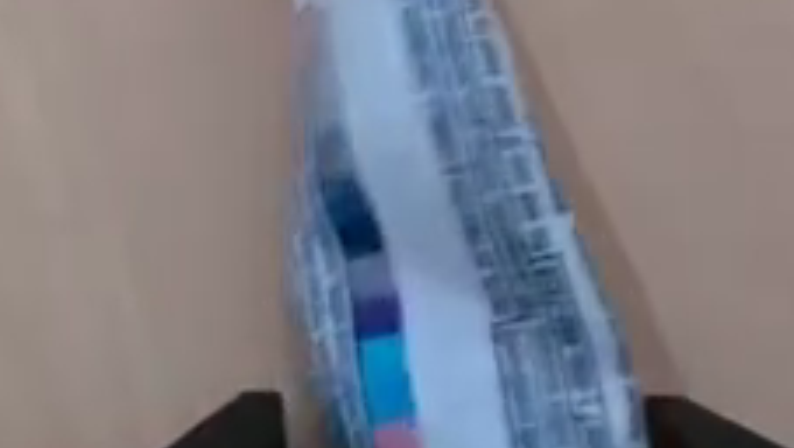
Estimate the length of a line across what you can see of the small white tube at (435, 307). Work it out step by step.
True span ≈ 2.4 cm
Endpoints: (307, 345), (589, 262)
Apparent span = √((589 - 307)² + (345 - 262)²) = 294 px
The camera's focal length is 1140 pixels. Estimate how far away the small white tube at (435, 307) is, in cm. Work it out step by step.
Distance = focal length × true span / apparent span = 1140 × 2.4 / 294 = 9.3 cm
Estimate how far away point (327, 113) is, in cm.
9.1
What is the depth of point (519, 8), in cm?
12.9
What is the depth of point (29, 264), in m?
0.11
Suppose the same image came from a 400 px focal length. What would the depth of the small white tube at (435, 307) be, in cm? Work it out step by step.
Distance = focal length × true span / apparent span = 400 × 2.4 / 294 = 3.3 cm
